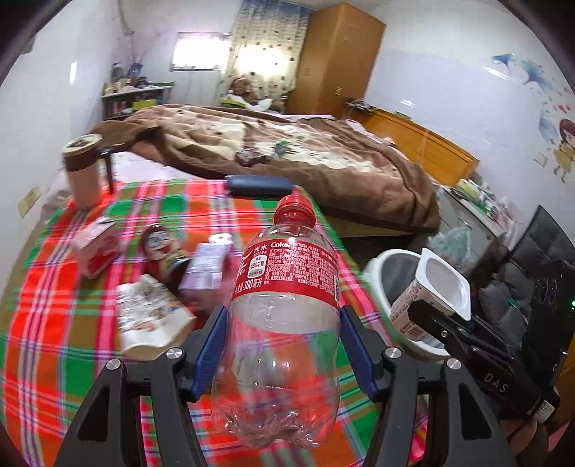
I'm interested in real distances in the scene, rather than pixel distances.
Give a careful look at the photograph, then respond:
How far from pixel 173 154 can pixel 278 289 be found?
2.352 feet

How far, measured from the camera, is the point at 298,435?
2.82 inches

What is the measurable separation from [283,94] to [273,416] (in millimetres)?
2885

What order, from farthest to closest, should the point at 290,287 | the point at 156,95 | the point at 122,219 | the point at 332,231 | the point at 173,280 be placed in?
the point at 156,95 > the point at 332,231 > the point at 122,219 > the point at 173,280 > the point at 290,287

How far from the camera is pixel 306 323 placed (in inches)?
3.72

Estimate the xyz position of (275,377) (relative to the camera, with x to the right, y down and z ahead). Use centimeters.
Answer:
(-0.4, 5.2, 8.2)

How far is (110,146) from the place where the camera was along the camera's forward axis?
56.8 centimetres

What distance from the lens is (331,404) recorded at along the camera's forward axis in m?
0.08

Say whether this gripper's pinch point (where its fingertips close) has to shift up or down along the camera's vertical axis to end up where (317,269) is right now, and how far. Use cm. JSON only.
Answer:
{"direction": "up", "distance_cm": 2.6}

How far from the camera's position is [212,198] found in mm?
402

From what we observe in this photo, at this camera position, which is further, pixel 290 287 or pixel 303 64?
pixel 303 64

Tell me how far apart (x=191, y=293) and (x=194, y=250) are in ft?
0.36

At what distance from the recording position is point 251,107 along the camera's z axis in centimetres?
195.7

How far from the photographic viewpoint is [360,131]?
1580mm

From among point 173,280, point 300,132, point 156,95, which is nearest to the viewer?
point 173,280

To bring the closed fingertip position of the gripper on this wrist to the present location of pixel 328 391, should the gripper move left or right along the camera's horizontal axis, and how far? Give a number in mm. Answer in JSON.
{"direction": "right", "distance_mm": 20}

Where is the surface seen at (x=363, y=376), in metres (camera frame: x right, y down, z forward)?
(0.031, 0.050, 0.074)

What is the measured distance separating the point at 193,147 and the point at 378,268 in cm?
72.7

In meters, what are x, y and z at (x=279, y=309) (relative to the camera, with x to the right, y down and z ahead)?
(-0.002, 0.025, 0.096)

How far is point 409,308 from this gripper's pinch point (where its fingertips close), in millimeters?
100

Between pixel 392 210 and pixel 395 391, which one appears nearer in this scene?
pixel 395 391

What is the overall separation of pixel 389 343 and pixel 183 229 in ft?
1.11

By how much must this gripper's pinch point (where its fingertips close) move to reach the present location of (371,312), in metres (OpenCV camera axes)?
(0.120, 0.048, 0.150)

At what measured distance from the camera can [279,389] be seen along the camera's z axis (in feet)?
0.26

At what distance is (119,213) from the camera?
1.014 feet

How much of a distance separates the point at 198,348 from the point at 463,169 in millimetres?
1600

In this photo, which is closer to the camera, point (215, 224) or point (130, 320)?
point (130, 320)
